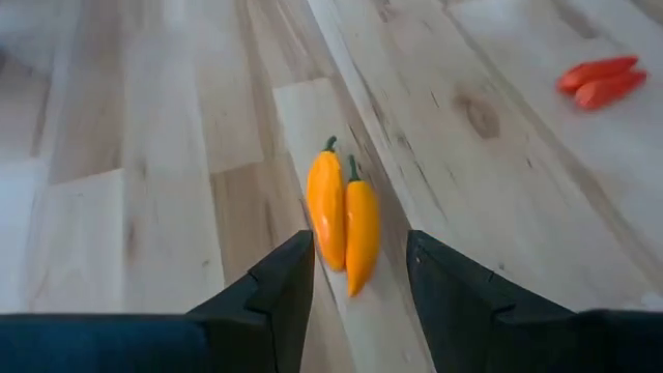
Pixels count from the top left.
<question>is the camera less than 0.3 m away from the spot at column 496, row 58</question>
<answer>yes</answer>
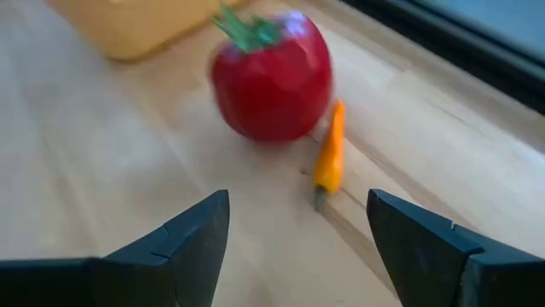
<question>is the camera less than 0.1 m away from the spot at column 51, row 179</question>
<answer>no</answer>
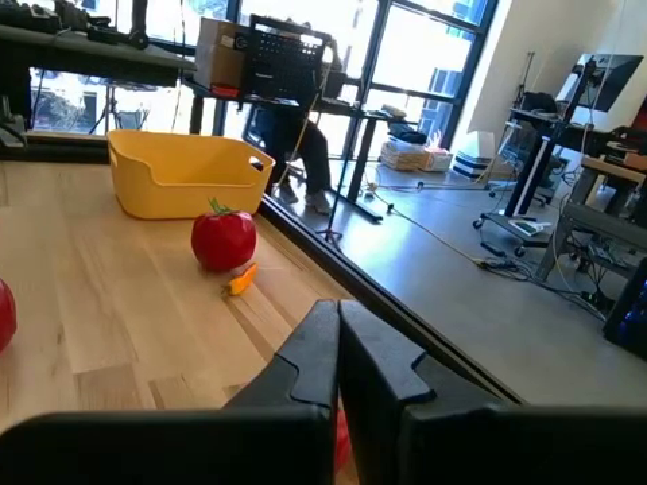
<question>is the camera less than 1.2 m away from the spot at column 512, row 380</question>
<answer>no</answer>
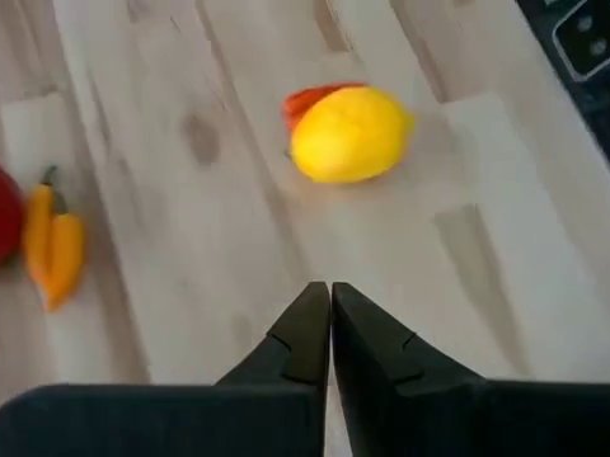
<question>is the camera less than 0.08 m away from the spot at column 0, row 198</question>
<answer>no</answer>
